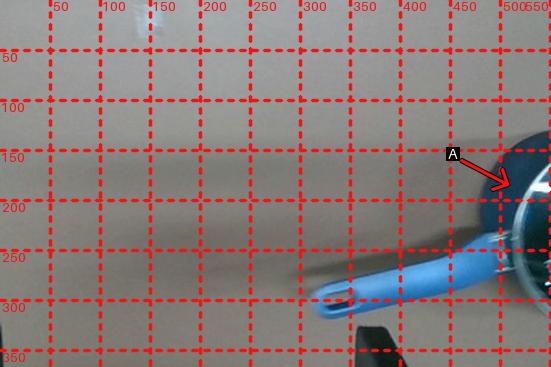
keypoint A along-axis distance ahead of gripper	36.1 centimetres
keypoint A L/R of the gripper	Right
